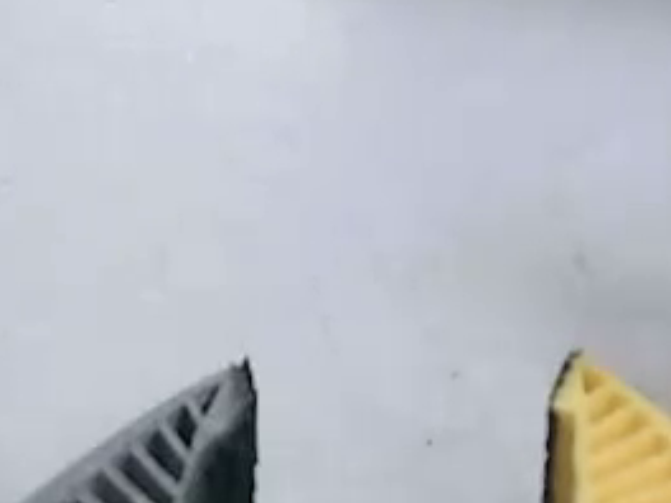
**what is distance of the point at (575, 339) to the camera**
28 centimetres

**what is distance of the point at (44, 186) to the camera**
32 centimetres

**what is distance of the point at (461, 362) to the camera**
27 centimetres

**what is distance of the point at (296, 189) to the camera**
32 centimetres

